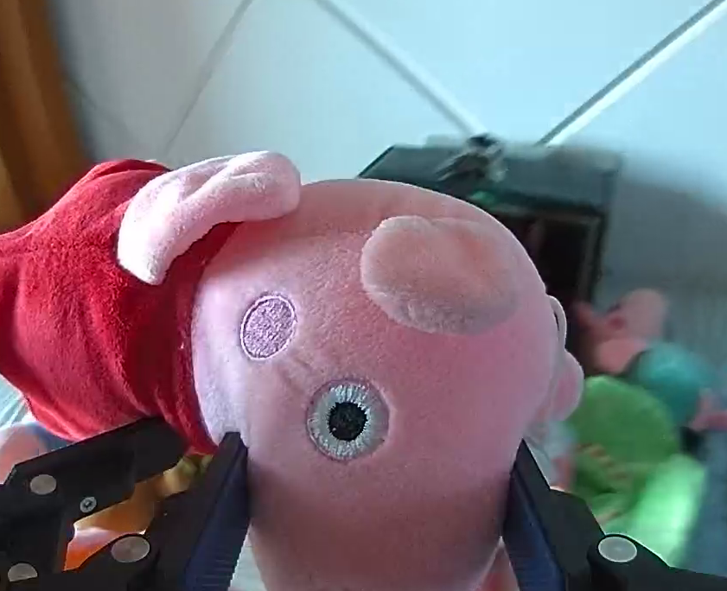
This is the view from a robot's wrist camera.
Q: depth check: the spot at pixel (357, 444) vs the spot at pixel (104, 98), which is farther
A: The spot at pixel (104, 98), I'd say.
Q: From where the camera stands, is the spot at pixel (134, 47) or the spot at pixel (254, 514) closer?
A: The spot at pixel (254, 514) is the nearer one.
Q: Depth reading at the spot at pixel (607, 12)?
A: About 19.3 in from the camera.
